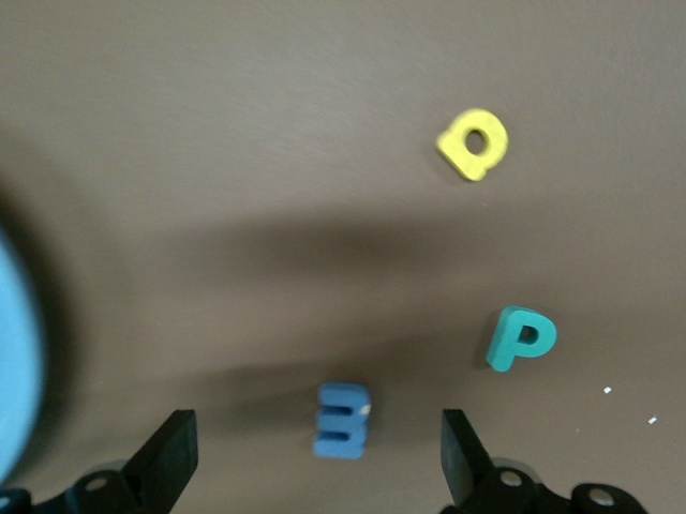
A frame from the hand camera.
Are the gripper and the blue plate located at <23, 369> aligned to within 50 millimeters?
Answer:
no
